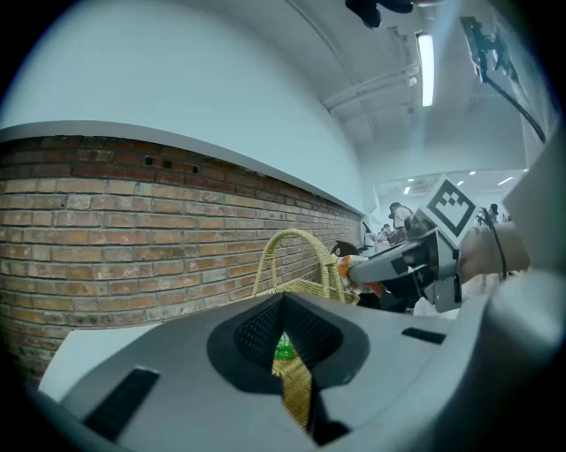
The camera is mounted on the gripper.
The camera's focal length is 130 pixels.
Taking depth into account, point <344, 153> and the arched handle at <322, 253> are 2191 mm apart.
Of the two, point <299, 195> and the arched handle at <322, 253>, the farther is point <299, 195>.
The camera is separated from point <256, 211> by 730 mm.
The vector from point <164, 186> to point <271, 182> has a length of 588 mm.
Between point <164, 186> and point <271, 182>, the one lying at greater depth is point <271, 182>.
